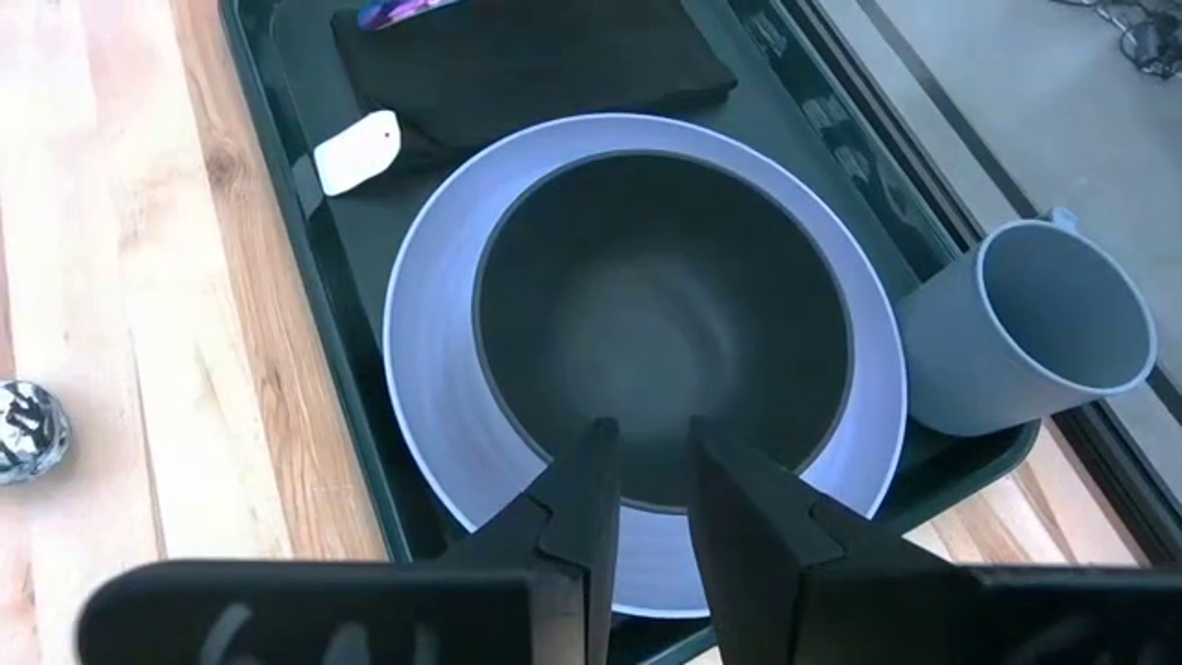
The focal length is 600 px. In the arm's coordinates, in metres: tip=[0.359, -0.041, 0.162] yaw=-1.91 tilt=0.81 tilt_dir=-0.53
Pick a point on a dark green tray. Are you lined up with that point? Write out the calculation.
Dark green tray: at (785, 113)
Spot straight below the gripper: (540, 539)
Error right in the image ≈ 0.158 m
Error up in the image ≈ 0.280 m
Image right, in the arm's axes = (cos(yaw), sin(yaw)) = (cos(-1.91), sin(-1.91)) = (-0.333, -0.943)
Image up, in the arm's axes = (-sin(yaw), cos(yaw)) = (0.943, -0.333)
Move = error right · image right + error up · image up = 0.158 · (-0.333, -0.943) + 0.280 · (0.943, -0.333) = (0.211, -0.242) m
New position = tip + move = (0.359, -0.041) + (0.211, -0.242) = (0.570, -0.283) m
Length of the move = √(0.211² + (-0.242)²) = 0.321 m
Lined up (within 0.02 m)? 0.321 ≥ 0.02, so no
